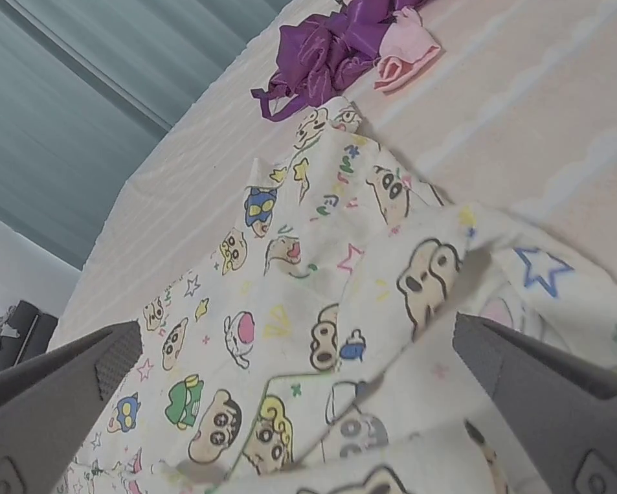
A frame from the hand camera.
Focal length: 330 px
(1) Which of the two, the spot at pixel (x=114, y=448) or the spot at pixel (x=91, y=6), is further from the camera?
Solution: the spot at pixel (x=91, y=6)
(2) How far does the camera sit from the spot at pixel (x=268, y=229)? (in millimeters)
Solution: 306 millimetres
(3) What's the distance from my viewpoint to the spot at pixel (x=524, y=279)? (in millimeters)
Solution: 135 millimetres
